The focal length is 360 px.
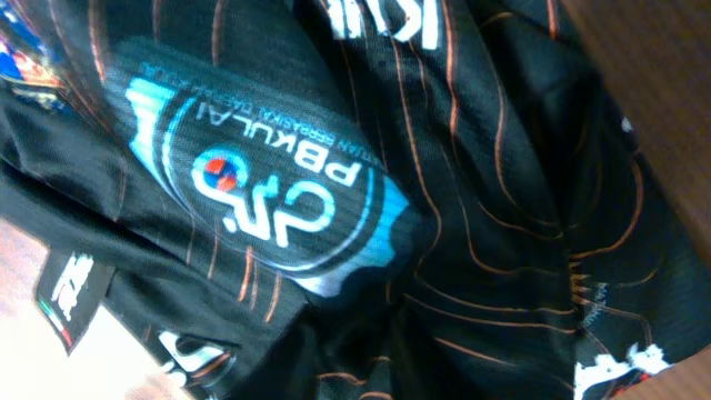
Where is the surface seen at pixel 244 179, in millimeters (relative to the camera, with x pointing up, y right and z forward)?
(5, -28, 96)

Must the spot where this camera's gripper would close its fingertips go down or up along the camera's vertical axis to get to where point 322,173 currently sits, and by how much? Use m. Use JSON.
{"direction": "up", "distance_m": 0.041}

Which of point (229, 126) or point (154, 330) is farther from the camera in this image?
point (154, 330)

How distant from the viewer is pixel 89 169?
12.4 cm

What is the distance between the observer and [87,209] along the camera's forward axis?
130mm

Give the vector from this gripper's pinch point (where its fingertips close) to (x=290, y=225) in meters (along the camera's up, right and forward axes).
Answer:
(0.028, -0.016, 0.002)

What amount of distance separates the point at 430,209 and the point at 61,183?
0.130 metres

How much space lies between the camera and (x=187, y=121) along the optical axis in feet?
0.310

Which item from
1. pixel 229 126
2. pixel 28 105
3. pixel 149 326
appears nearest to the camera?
pixel 229 126

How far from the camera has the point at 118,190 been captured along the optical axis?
0.125 metres

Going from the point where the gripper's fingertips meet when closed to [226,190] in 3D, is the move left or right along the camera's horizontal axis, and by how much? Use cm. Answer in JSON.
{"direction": "left", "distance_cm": 3.4}

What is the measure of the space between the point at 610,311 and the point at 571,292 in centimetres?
1.5

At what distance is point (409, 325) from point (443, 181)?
0.146ft

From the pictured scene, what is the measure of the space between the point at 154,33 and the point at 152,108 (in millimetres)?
20

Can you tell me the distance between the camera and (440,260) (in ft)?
0.361

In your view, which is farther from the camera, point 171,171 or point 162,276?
point 162,276

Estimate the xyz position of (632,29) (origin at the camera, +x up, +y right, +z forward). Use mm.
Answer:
(52, 86, 110)

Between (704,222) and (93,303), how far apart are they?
23.1 centimetres

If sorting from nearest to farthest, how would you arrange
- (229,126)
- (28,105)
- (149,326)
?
(229,126), (28,105), (149,326)

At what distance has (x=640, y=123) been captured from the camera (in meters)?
0.117

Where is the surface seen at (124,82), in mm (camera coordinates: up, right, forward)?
(31, -61, 96)

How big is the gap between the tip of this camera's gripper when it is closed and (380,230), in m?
0.028

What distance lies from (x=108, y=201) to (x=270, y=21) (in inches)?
3.42

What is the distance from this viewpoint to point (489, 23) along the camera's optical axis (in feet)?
0.346

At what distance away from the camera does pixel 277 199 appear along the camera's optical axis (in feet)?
0.316

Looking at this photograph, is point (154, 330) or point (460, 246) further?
point (154, 330)

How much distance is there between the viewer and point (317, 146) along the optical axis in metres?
0.094
